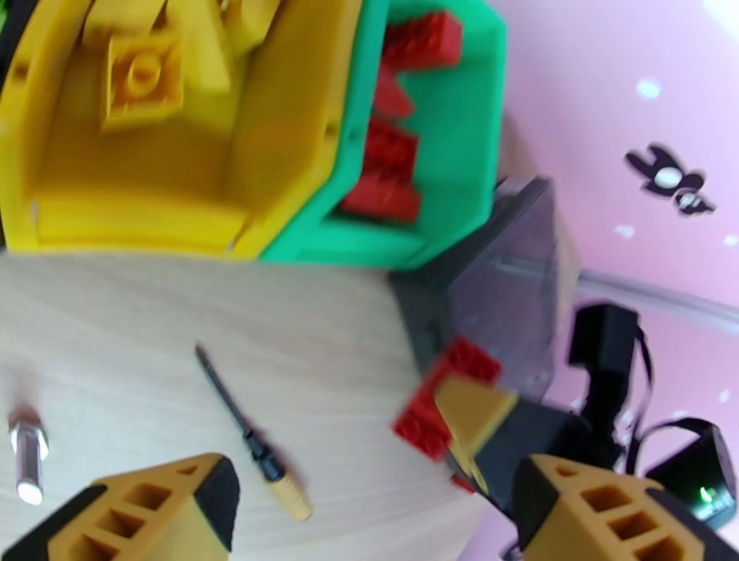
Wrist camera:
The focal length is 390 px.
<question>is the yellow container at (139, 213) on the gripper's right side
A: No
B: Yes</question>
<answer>A</answer>
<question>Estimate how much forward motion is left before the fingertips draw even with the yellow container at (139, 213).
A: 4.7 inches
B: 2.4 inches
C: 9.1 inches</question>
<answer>B</answer>
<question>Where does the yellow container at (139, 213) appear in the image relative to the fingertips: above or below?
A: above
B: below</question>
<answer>A</answer>
